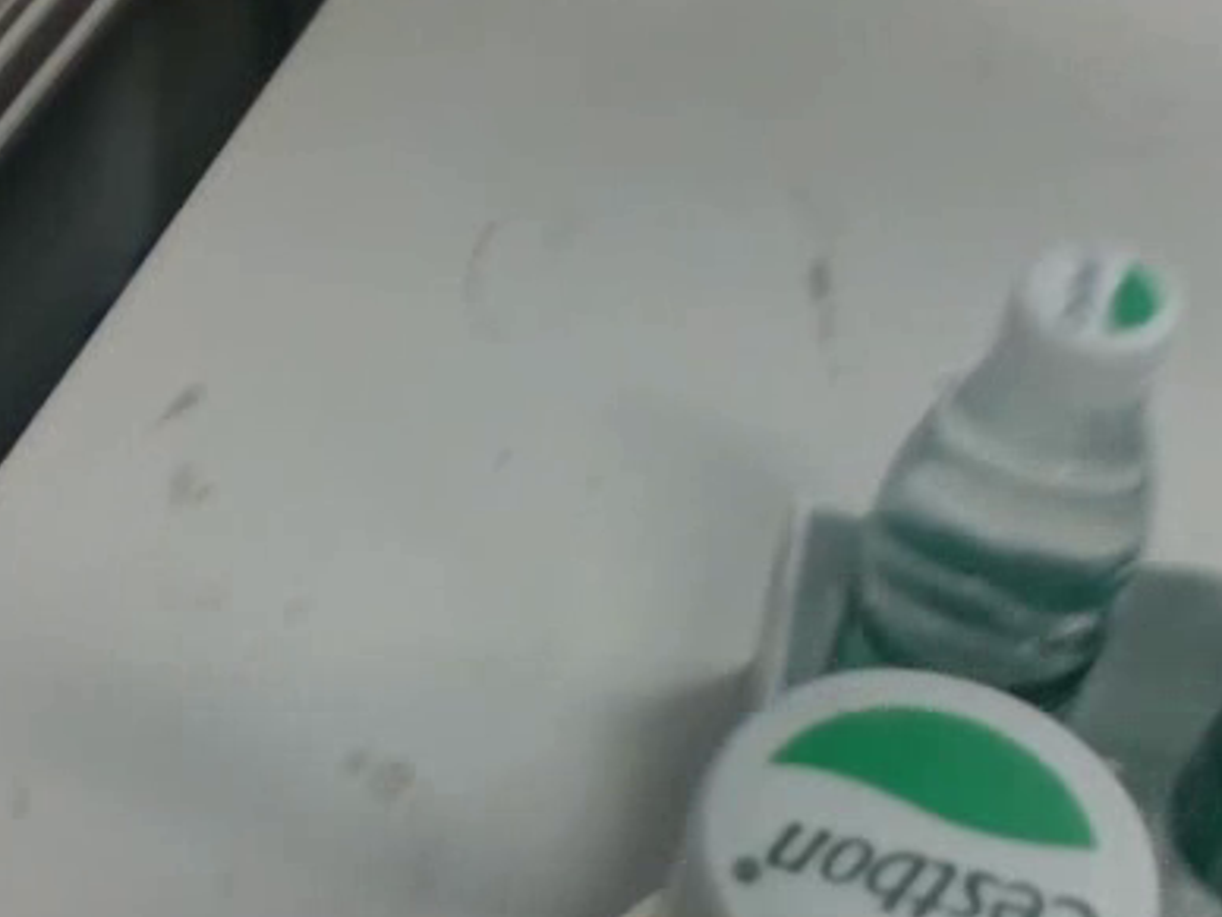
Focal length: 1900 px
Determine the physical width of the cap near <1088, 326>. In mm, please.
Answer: 32
